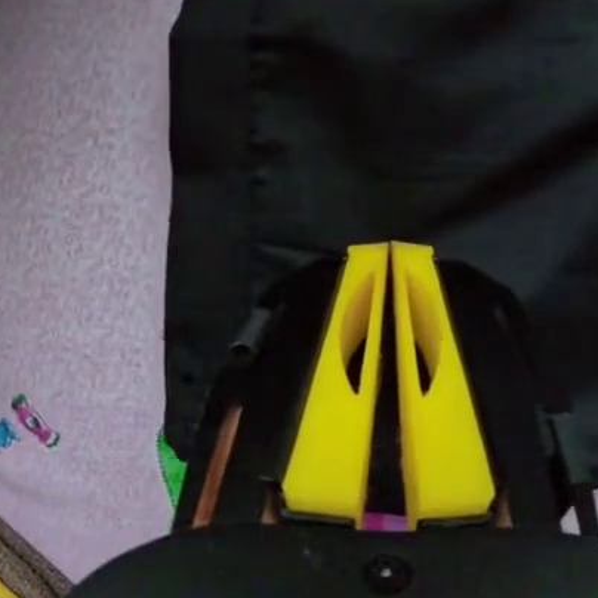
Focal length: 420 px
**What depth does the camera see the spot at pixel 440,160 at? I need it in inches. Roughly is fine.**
7in

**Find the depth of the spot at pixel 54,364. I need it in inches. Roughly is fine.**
9in

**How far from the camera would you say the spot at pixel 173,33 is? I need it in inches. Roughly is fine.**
7in

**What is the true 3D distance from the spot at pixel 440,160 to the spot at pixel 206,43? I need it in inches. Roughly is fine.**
5in

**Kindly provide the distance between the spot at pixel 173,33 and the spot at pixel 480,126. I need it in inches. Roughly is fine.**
6in

